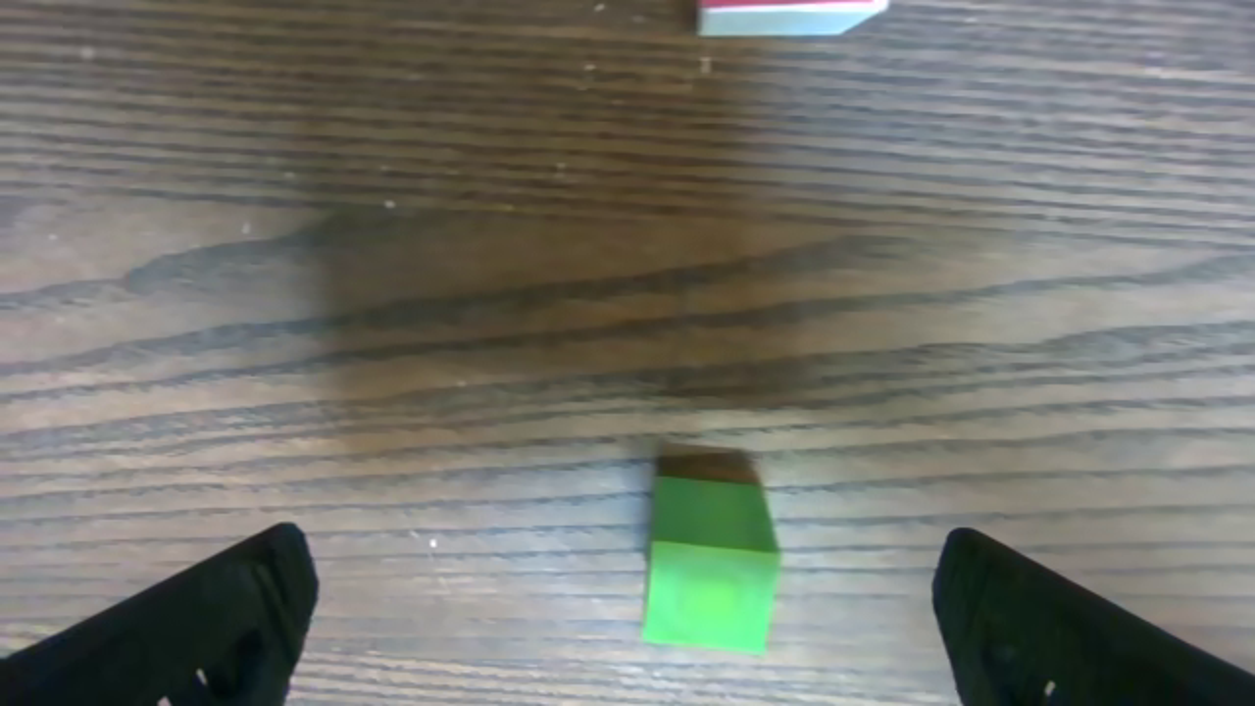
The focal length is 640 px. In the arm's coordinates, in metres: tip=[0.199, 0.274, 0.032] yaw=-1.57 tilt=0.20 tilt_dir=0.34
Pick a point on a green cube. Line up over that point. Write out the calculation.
Green cube: at (712, 536)
Where the gripper would land: (644, 425)
Offset right in the picture ≈ 0.016 m
Offset up in the picture ≈ -0.015 m
Picture right, in the arm's axes = (cos(yaw), sin(yaw)) = (cos(-1.57), sin(-1.57)) = (0.001, -1.000)
Picture up, in the arm's axes = (-sin(yaw), cos(yaw)) = (1.000, 0.001)
Move = offset right * picture right + offset up * picture up = 0.016 * (0.001, -1.000) + (-0.015) * (1.000, 0.001) = (-0.015, -0.016) m
Goal = tip + move = (0.199, 0.274) + (-0.015, -0.016) = (0.184, 0.258) m
Length of the move = sqrt((-0.015)^2 + (-0.016)^2) = 0.022 m
Lined up to begin with (within 0.02 m)? 0.022 >= 0.02, so no
